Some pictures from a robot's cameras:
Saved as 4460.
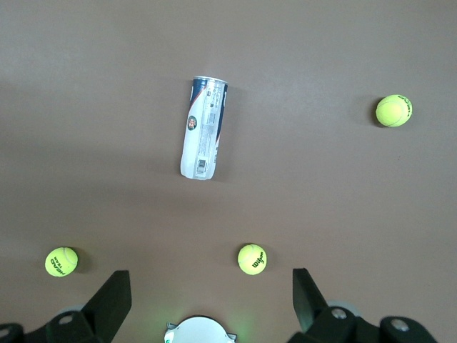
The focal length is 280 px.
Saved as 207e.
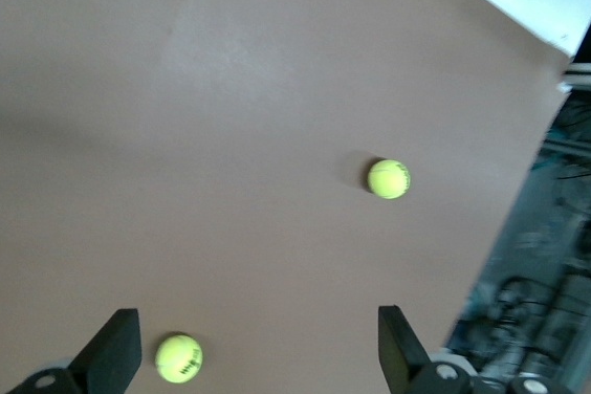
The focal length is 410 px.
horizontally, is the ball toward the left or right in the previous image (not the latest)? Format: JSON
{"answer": "right"}
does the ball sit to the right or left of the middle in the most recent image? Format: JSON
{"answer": "left"}
